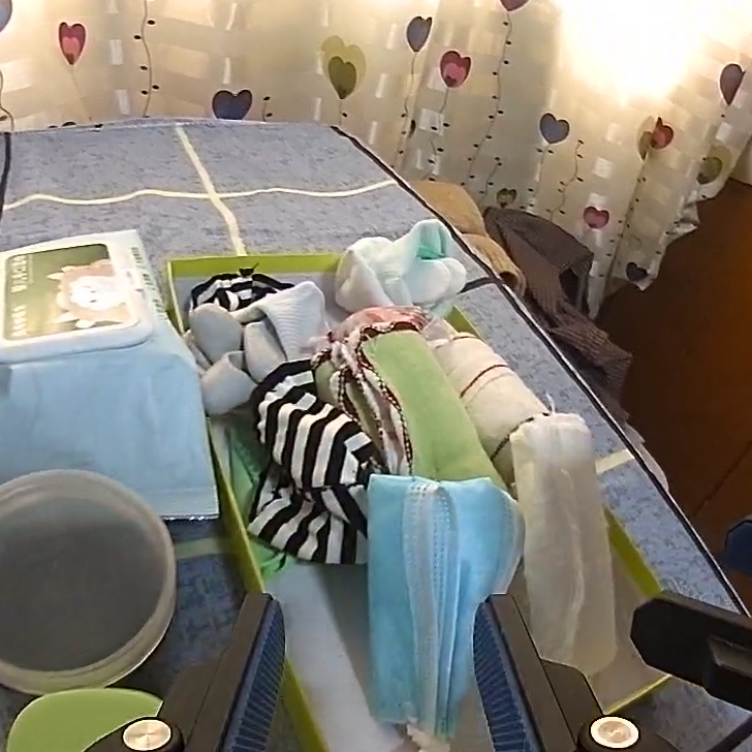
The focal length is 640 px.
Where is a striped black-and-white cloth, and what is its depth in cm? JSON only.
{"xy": [306, 471], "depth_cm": 22.3}
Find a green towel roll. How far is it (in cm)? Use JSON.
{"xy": [440, 409], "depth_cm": 25.4}
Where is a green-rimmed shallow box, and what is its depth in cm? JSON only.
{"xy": [636, 564], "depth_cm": 24.9}
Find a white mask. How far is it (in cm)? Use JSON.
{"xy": [569, 523], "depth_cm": 22.7}
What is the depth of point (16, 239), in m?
0.353
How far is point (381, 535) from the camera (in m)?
0.200
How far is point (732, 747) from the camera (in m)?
0.226
